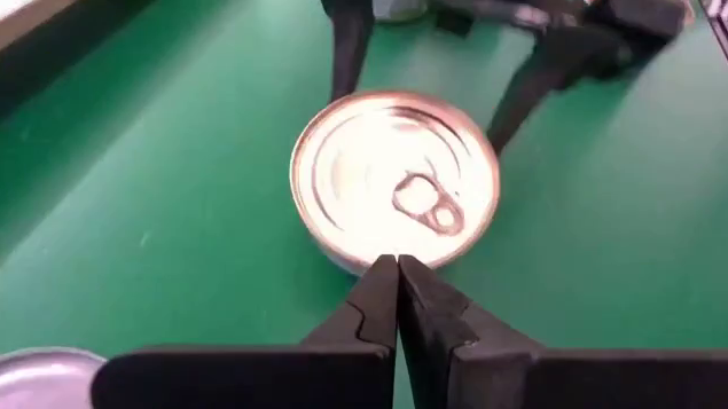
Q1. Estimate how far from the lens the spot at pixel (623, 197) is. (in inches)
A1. Approx. 8.7 inches.

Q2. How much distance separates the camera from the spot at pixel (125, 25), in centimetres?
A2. Approx. 27.0 centimetres.

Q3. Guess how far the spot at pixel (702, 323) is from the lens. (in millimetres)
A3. Approx. 178 millimetres.

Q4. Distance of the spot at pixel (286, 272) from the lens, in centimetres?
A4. Approx. 17.5 centimetres.

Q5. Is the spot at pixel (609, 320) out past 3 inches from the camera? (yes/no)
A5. Yes.

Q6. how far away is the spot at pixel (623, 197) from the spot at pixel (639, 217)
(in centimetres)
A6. Approx. 1.4 centimetres.

